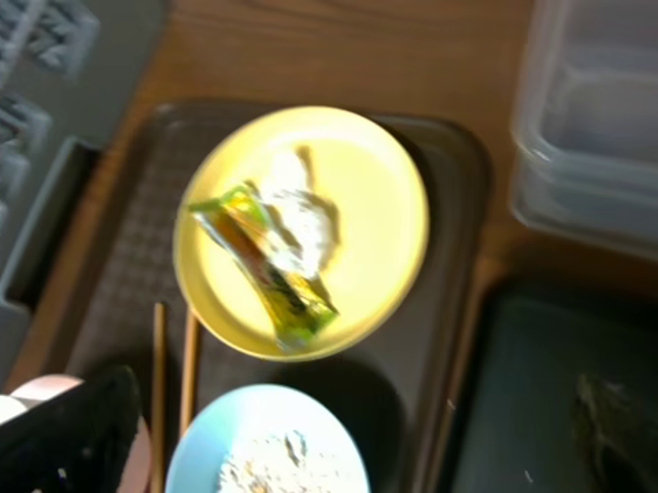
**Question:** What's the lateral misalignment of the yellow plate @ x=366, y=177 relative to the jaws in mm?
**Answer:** 12 to the right

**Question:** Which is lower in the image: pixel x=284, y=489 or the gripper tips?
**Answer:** pixel x=284, y=489

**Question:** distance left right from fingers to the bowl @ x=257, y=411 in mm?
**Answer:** 59 to the left

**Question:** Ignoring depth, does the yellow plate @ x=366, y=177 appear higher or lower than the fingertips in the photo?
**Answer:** higher

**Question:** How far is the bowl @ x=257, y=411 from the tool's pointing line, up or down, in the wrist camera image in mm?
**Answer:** 143 down

